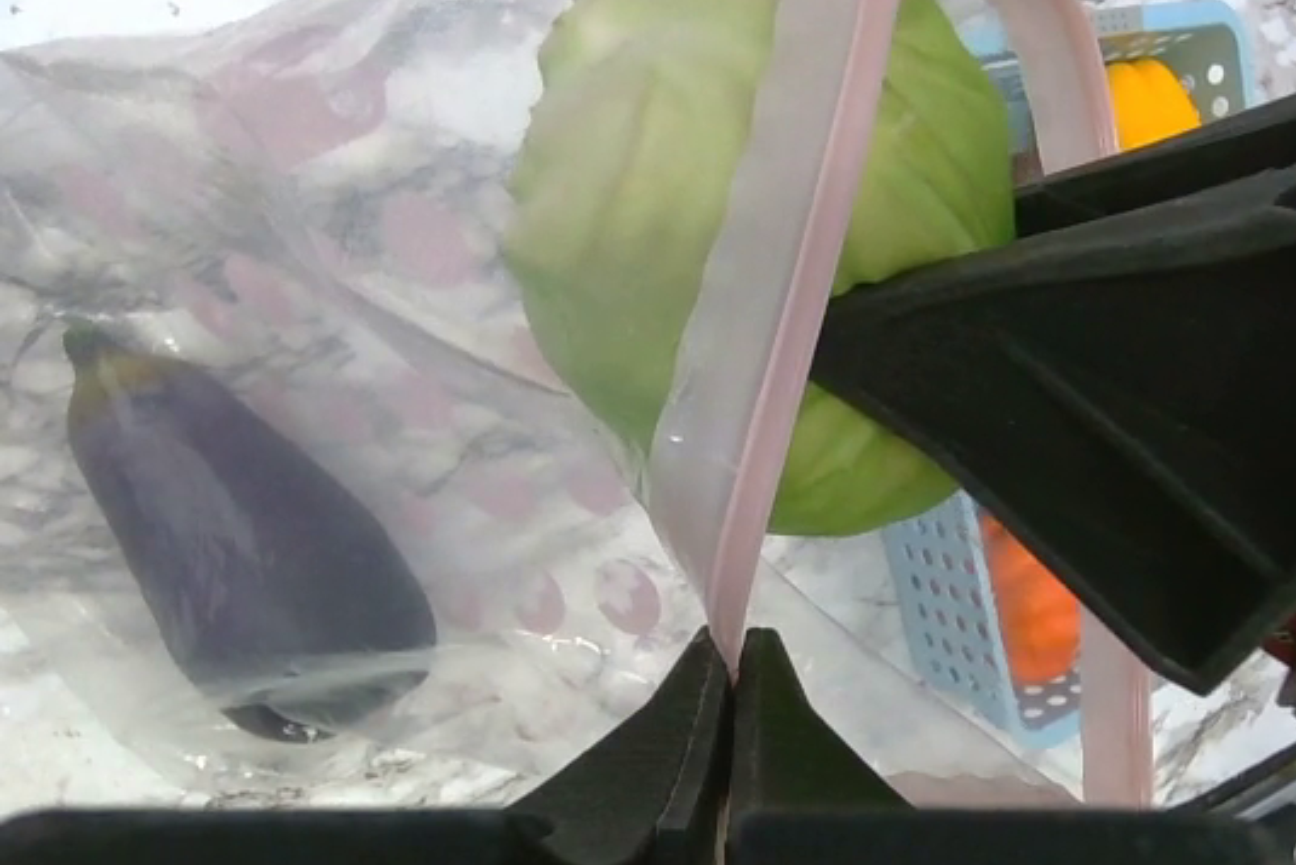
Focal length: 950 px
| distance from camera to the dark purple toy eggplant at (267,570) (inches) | 13.4 |
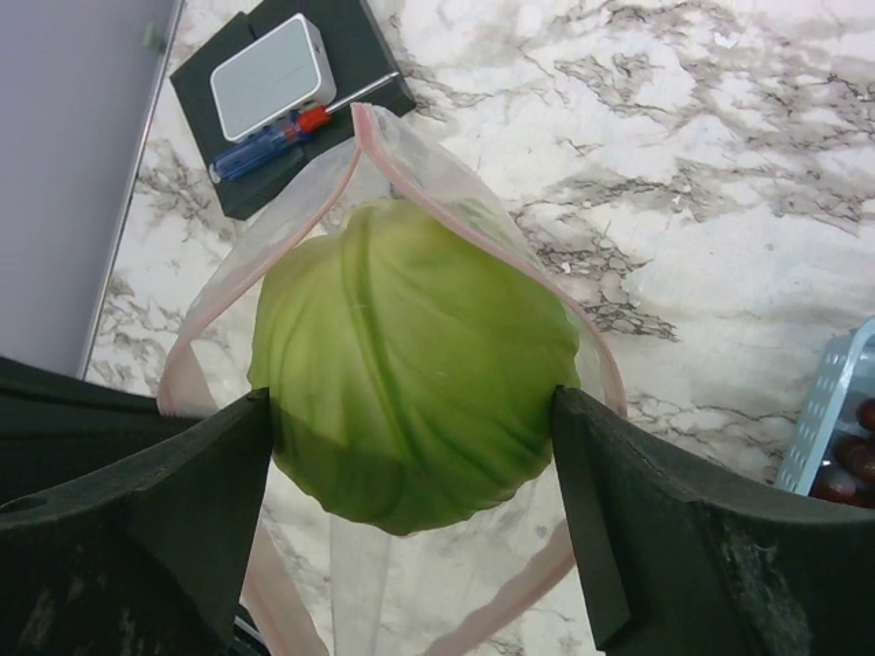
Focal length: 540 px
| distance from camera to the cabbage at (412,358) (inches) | 5.2 |
